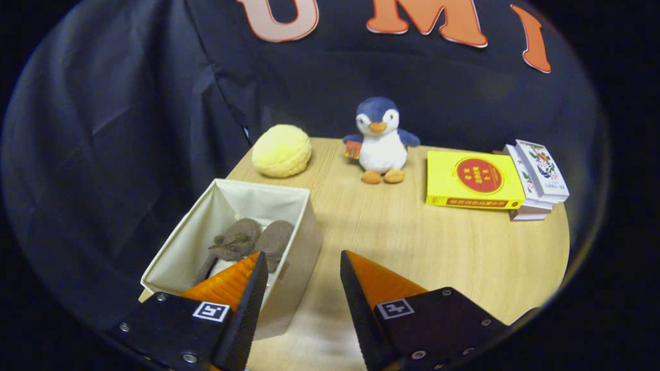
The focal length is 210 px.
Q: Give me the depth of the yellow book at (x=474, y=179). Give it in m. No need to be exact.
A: 0.38
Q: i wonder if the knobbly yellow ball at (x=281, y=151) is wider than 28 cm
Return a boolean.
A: False
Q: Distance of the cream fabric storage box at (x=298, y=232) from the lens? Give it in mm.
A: 265
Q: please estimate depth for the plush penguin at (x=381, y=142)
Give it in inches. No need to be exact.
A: 18
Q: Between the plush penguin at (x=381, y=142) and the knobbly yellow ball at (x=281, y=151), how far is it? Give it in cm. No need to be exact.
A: 25
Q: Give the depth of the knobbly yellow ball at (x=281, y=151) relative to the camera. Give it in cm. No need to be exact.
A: 53
